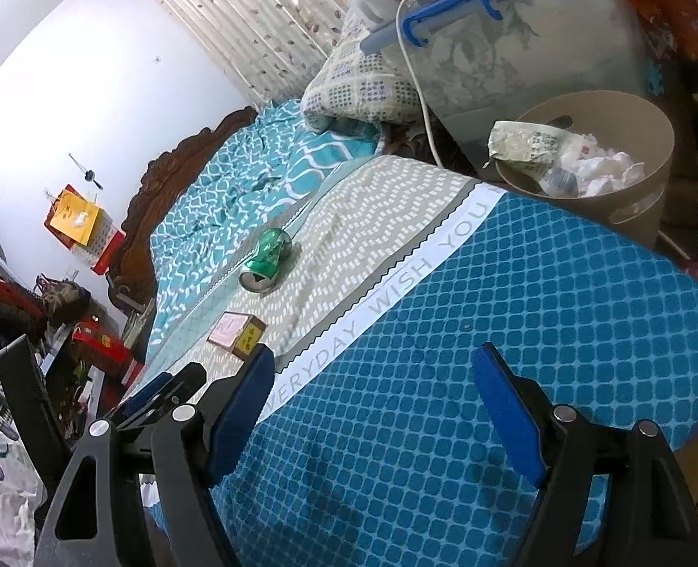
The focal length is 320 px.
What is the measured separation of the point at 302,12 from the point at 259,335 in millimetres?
1561

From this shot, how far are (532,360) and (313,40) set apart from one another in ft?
5.594

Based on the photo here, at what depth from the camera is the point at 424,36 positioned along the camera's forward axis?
349 millimetres

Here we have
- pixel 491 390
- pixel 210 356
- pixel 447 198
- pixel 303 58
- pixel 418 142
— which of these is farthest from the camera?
pixel 303 58

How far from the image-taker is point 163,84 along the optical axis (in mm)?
1772

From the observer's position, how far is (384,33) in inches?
15.37

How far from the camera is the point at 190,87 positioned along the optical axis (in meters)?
1.890

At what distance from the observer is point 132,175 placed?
72.84 inches

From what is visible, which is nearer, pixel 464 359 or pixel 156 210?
pixel 464 359

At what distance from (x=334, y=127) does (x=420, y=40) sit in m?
0.466

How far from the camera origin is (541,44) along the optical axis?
263 millimetres

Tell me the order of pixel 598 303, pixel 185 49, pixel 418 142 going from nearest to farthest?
pixel 598 303, pixel 418 142, pixel 185 49

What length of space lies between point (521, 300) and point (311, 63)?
1.760 meters

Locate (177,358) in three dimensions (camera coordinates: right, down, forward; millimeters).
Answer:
(-368, 162, 604)

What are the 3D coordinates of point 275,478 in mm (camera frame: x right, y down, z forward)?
(-64, 163, 227)

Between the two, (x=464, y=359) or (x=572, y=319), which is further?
(x=464, y=359)

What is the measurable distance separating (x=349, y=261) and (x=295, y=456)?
0.219 meters

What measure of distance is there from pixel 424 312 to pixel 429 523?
15.3cm

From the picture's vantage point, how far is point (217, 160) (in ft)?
6.394

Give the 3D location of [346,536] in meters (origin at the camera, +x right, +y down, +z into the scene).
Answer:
(-0.005, 0.164, 0.160)

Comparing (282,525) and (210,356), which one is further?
(210,356)

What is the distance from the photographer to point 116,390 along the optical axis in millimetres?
1635

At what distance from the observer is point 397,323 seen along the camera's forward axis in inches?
9.96
